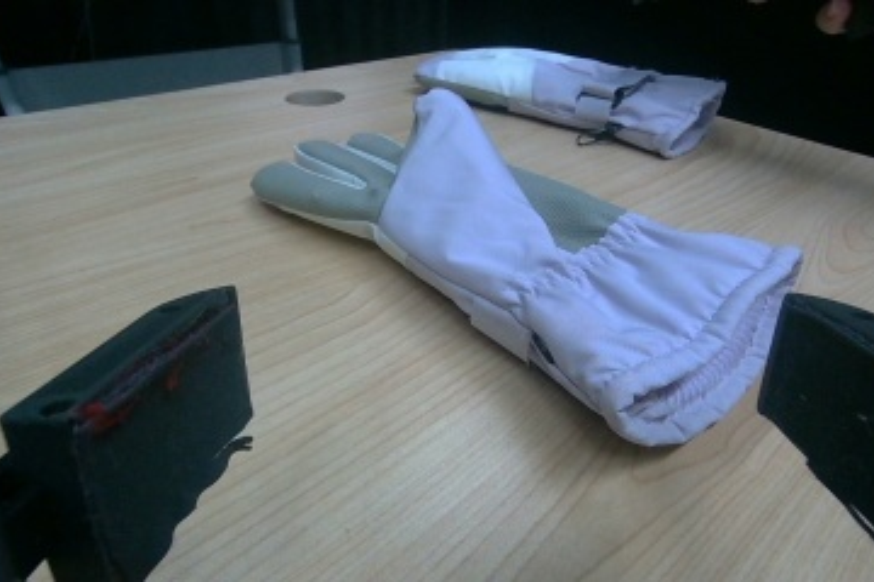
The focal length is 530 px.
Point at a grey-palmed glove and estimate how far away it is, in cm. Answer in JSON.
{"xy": [644, 107], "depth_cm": 35.7}
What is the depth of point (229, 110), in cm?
41.0
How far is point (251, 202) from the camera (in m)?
0.28
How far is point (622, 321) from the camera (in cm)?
16.6
